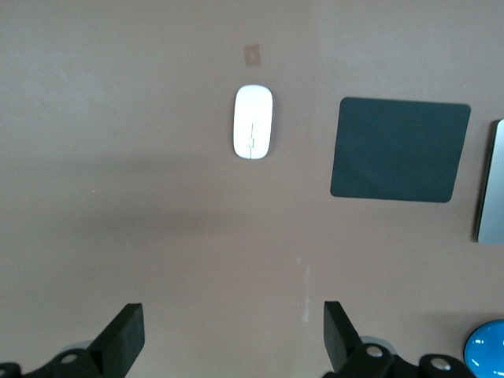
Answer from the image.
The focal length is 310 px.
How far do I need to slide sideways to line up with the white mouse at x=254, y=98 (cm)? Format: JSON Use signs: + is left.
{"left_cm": -1.0}
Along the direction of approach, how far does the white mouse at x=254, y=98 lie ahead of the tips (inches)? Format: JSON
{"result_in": 12.5}
